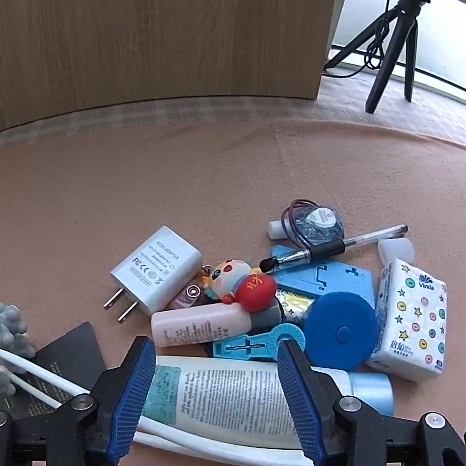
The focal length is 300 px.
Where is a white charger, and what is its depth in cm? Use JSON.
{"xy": [158, 269], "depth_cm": 17.3}
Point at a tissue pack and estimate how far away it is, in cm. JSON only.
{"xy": [412, 300], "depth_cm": 16.7}
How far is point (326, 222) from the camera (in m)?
0.205
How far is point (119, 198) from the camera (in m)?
0.225
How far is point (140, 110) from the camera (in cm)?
28.7
